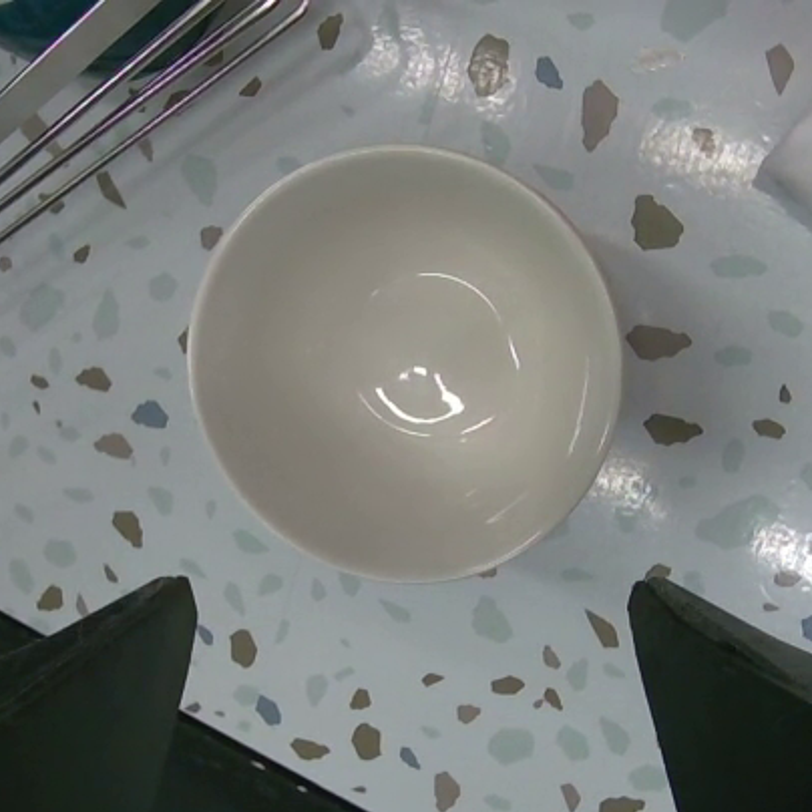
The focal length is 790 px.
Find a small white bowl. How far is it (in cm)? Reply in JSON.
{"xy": [407, 356], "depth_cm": 26.7}
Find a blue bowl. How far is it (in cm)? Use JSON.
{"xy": [27, 35], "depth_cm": 25.4}
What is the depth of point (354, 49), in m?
0.28
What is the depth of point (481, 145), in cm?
27.2
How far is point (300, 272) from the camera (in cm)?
22.7
